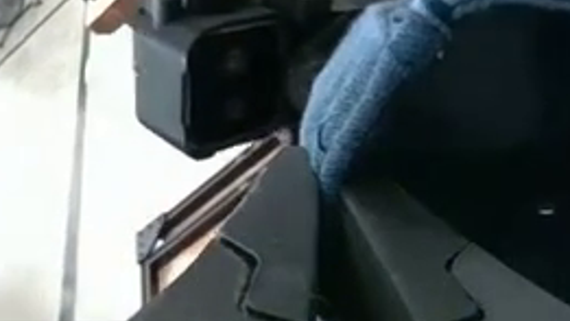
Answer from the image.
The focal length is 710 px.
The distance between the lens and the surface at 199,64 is 0.23 m.
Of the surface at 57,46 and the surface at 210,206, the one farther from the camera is the surface at 57,46.
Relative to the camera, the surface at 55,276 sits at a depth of 2.97 m.
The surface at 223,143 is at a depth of 0.25 m.
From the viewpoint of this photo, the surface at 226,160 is 1.07 m away.
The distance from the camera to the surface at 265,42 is 0.25 m.
